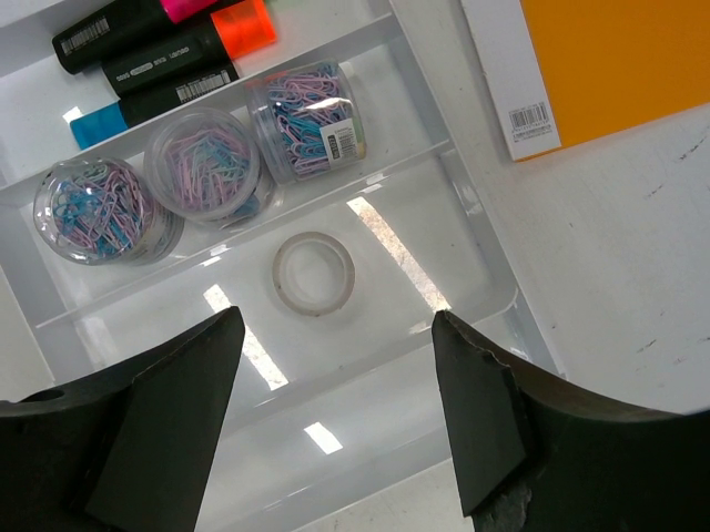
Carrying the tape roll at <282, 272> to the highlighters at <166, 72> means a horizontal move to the left in the frame.
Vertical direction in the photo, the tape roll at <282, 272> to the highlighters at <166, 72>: up.
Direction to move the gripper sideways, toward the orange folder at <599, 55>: right.
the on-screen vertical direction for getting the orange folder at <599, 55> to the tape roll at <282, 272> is down
